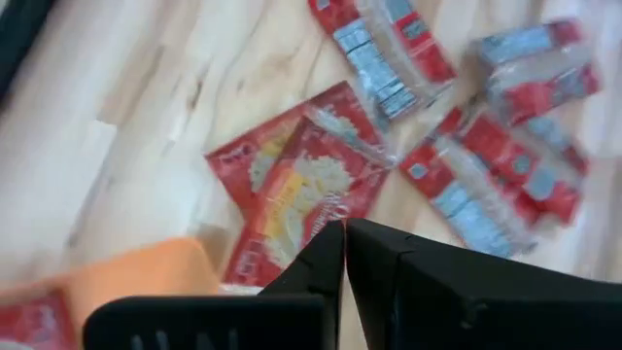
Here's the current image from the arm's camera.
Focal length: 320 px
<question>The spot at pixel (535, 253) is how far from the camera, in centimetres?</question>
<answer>34.1 cm</answer>
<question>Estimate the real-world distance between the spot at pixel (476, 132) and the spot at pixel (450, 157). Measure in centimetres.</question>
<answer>4.2 cm</answer>
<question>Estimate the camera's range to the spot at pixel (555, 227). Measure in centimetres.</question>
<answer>34.8 cm</answer>
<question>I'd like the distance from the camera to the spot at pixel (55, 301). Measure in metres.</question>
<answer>0.262 m</answer>
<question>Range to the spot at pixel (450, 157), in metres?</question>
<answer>0.332 m</answer>
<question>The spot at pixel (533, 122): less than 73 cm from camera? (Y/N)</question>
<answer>Y</answer>
